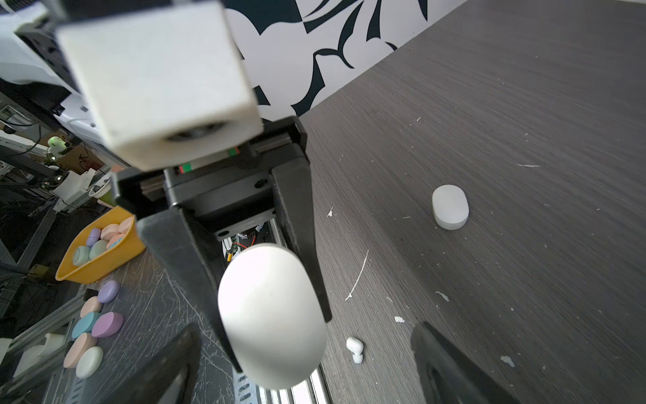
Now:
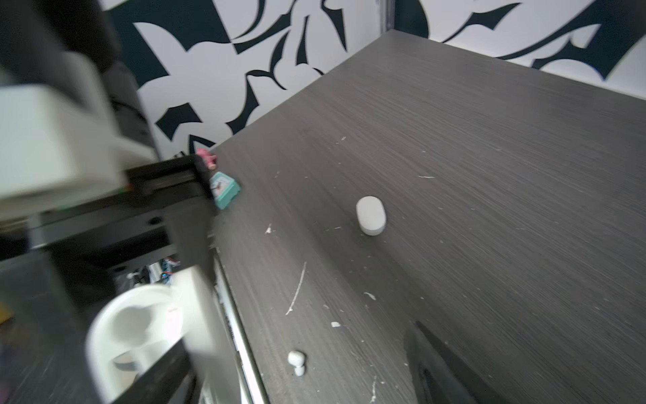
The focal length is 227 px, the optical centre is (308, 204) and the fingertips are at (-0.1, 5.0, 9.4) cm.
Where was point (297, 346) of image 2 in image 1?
[356, 334]
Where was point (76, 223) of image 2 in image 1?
[200, 183]
